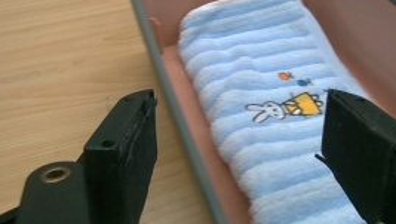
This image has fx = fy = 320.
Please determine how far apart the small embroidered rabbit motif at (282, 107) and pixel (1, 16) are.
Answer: 31.7 cm
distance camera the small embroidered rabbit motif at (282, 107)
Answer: 24.5 cm
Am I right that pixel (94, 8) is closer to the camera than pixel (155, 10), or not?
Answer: no
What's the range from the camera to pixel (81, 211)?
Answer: 5.7 cm
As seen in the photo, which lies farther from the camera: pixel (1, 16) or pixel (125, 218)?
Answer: pixel (1, 16)
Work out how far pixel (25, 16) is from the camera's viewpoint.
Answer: 35.3 cm
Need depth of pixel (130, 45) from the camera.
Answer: 32.5 cm
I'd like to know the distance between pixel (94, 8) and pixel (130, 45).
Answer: 8.2 cm
